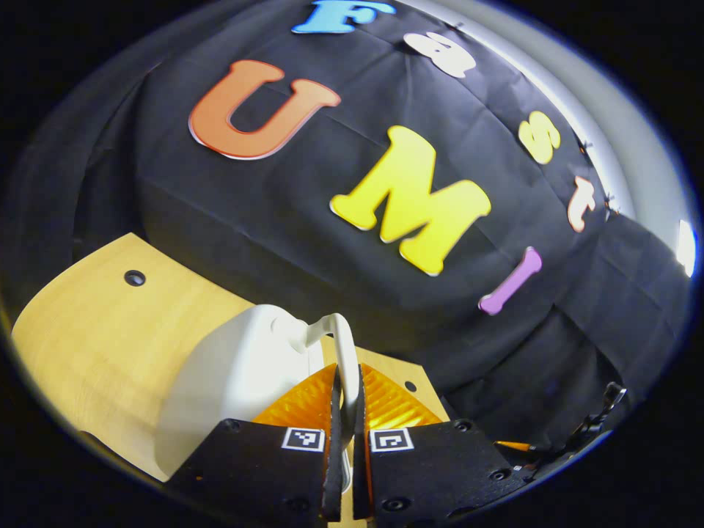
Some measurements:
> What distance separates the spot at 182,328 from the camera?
34.8 centimeters.
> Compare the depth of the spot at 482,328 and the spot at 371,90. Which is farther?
The spot at 482,328.
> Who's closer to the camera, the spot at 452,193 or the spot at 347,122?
The spot at 347,122.
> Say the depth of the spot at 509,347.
73.9 centimeters.
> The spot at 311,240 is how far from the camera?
51.0 centimeters.
